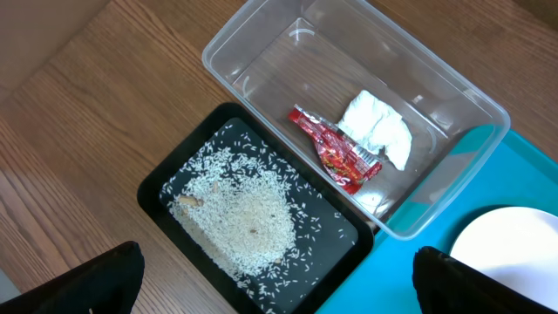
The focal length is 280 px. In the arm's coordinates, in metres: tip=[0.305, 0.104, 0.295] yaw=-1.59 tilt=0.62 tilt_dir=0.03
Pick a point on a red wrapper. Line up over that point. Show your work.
Red wrapper: at (351, 164)
Spot straight below the gripper: (285, 219)
Error right in the picture ≈ 0.085 m
Error up in the picture ≈ 0.071 m
Picture right, in the arm's axes = (cos(yaw), sin(yaw)) = (cos(-1.59), sin(-1.59)) = (-0.019, -1.000)
Picture up, in the arm's axes = (-sin(yaw), cos(yaw)) = (1.000, -0.019)
Move = error right * picture right + error up * picture up = 0.085 * (-0.019, -1.000) + 0.071 * (1.000, -0.019) = (0.069, -0.086) m
Goal = tip + move = (0.305, 0.104) + (0.069, -0.086) = (0.374, 0.018) m
Distance to move = sqrt(0.069^2 + (-0.086)^2) = 0.110 m
Lined up before moving (within 0.02 m)? 0.110 >= 0.02, so no
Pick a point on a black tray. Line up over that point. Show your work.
Black tray: at (337, 255)
Spot straight below the gripper: (285, 219)
Error right in the picture ≈ 0.071 m
Error up in the picture ≈ -0.049 m
Picture right, in the arm's axes = (cos(yaw), sin(yaw)) = (cos(-1.59), sin(-1.59)) = (-0.019, -1.000)
Picture up, in the arm's axes = (-sin(yaw), cos(yaw)) = (1.000, -0.019)
Move = error right * picture right + error up * picture up = 0.071 * (-0.019, -1.000) + (-0.049) * (1.000, -0.019) = (-0.050, -0.070) m
Goal = tip + move = (0.305, 0.104) + (-0.050, -0.070) = (0.255, 0.034) m
Distance to move = sqrt((-0.050)^2 + (-0.070)^2) = 0.086 m
Lined up before moving (within 0.02 m)? 0.086 >= 0.02, so no
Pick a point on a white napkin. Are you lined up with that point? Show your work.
White napkin: at (372, 125)
Spot straight below the gripper: (285, 219)
Error right in the picture ≈ 0.114 m
Error up in the picture ≈ 0.123 m
Picture right, in the arm's axes = (cos(yaw), sin(yaw)) = (cos(-1.59), sin(-1.59)) = (-0.019, -1.000)
Picture up, in the arm's axes = (-sin(yaw), cos(yaw)) = (1.000, -0.019)
Move = error right * picture right + error up * picture up = 0.114 * (-0.019, -1.000) + 0.123 * (1.000, -0.019) = (0.121, -0.116) m
Goal = tip + move = (0.305, 0.104) + (0.121, -0.116) = (0.426, -0.012) m
Distance to move = sqrt(0.121^2 + (-0.116)^2) = 0.168 m
Lined up (within 0.02 m)? 0.168 >= 0.02, so no
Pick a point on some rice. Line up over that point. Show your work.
Rice: at (239, 226)
Spot straight below the gripper: (285, 219)
Error right in the picture ≈ -0.065 m
Error up in the picture ≈ -0.011 m
Picture right, in the arm's axes = (cos(yaw), sin(yaw)) = (cos(-1.59), sin(-1.59)) = (-0.019, -1.000)
Picture up, in the arm's axes = (-sin(yaw), cos(yaw)) = (1.000, -0.019)
Move = error right * picture right + error up * picture up = -0.065 * (-0.019, -1.000) + (-0.011) * (1.000, -0.019) = (-0.010, 0.065) m
Goal = tip + move = (0.305, 0.104) + (-0.010, 0.065) = (0.295, 0.169) m
Distance to move = sqrt((-0.010)^2 + 0.065^2) = 0.066 m
Lined up before moving (within 0.02 m)? 0.066 >= 0.02, so no
